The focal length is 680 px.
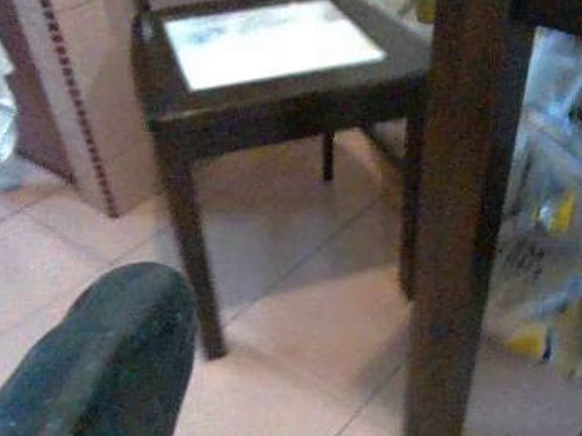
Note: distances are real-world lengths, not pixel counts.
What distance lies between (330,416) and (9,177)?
80.3 centimetres

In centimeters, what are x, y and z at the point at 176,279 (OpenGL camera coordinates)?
(-1.6, -0.9, -9.8)

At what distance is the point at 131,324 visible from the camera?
82 millimetres

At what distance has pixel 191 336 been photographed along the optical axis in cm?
10.4

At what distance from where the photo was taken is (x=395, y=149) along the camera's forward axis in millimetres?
1121

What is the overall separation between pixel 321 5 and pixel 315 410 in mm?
611

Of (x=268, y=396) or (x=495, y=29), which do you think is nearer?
(x=495, y=29)

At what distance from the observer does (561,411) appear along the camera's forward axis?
924 mm

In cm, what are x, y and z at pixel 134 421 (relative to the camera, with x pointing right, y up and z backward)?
(-1.7, -2.3, -7.8)

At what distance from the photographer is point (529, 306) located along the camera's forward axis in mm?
962

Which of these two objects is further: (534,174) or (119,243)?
(119,243)

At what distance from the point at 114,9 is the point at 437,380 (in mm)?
782

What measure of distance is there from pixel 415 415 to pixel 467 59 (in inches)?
19.39

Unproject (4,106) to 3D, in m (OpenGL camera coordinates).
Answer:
(-0.495, 0.192, -1.271)

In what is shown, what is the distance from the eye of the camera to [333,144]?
135.4 centimetres

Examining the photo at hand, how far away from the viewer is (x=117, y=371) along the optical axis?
0.075m

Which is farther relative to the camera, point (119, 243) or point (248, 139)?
point (119, 243)

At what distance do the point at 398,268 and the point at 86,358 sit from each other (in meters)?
1.065

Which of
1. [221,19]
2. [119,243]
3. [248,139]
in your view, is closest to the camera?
[248,139]

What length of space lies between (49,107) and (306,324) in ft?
1.939

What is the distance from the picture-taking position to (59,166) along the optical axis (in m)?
1.351

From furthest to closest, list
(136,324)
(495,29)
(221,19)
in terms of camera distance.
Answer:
(221,19) > (495,29) > (136,324)

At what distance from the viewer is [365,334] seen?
1055mm
